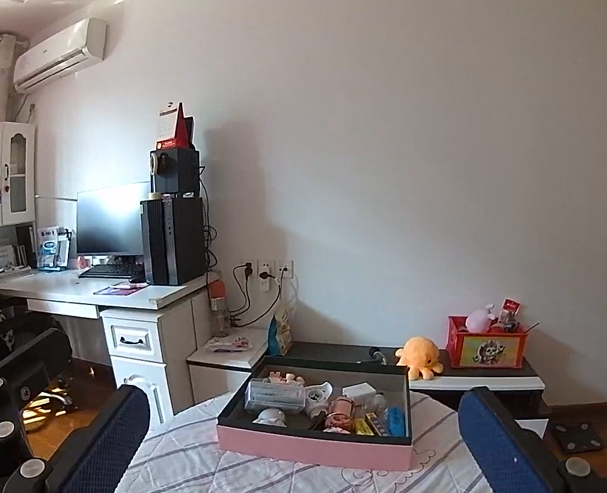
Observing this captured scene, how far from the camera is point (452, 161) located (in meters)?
1.546

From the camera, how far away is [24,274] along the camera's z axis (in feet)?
6.190

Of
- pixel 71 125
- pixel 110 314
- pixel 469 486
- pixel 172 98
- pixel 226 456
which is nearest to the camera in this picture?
pixel 469 486

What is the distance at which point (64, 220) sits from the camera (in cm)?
205.5

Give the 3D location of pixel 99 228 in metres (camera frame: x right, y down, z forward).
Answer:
(-1.091, -0.119, 1.778)

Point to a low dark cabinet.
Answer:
(477, 381)

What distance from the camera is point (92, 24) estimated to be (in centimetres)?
173.6

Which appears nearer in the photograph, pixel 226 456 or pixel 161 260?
pixel 226 456

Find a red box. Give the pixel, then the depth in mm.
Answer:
(489, 351), 1365 mm

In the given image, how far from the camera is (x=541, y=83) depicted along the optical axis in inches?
55.45

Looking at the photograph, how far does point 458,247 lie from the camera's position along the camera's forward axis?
1.568 metres

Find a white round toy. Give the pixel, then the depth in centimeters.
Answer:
(271, 417), 51.2 centimeters

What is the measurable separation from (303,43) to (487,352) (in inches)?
65.13

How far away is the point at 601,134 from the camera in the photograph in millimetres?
1350

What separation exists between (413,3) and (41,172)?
251.4 cm

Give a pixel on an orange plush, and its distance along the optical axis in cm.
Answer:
(420,354), 135.3 cm

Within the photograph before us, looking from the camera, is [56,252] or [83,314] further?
[56,252]

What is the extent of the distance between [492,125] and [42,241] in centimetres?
272.7

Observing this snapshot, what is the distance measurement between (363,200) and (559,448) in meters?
1.518

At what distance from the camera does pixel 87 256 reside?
1.969 metres

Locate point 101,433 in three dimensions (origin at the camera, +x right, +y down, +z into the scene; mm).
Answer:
(-53, 47, 77)
